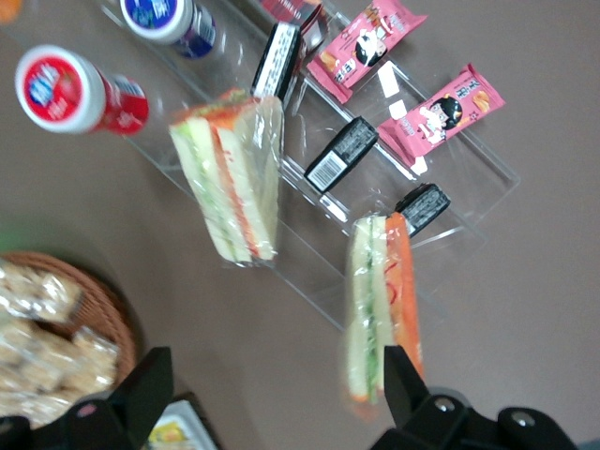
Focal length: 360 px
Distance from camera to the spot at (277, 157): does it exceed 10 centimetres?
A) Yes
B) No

A

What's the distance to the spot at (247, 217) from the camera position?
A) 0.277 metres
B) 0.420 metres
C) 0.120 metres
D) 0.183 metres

A

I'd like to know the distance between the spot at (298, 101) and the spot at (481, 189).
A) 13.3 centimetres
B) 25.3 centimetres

B

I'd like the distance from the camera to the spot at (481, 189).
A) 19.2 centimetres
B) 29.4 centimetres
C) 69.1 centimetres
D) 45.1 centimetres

D

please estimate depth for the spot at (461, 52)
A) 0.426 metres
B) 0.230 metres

A

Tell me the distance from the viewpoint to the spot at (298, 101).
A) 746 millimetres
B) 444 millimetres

B

